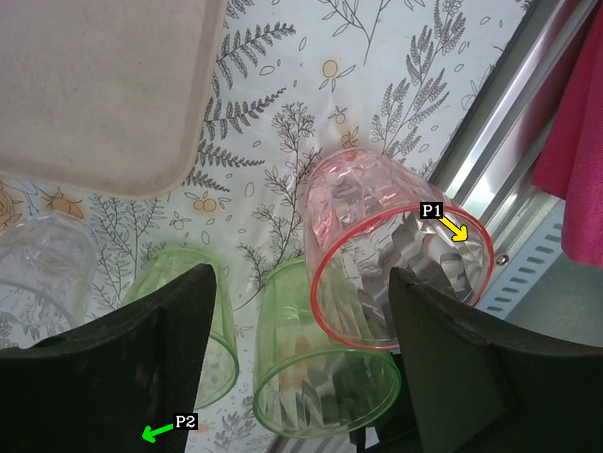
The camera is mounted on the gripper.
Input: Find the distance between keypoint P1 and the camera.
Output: about 0.165 m
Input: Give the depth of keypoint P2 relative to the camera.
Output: about 0.085 m
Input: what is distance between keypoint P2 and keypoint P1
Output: about 0.143 m
